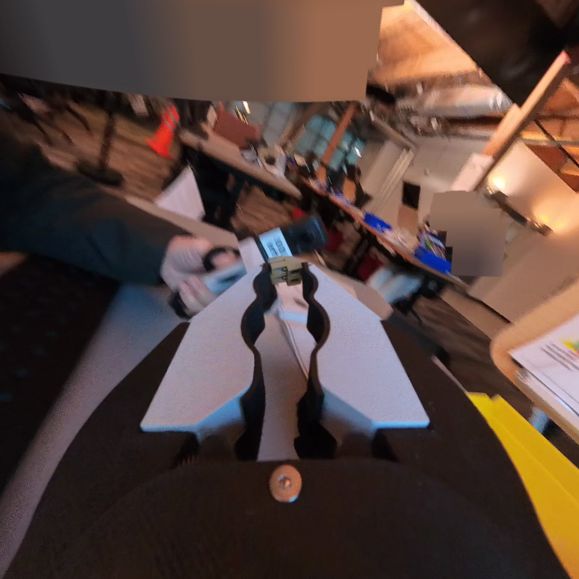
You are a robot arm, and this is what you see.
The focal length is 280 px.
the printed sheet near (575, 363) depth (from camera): 0.349 m
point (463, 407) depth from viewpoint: 0.067 m
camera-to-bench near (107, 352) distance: 0.276 m
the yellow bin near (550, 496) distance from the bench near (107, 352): 0.497 m
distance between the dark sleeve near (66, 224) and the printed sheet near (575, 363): 0.636 m
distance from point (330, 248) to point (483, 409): 3.973 m
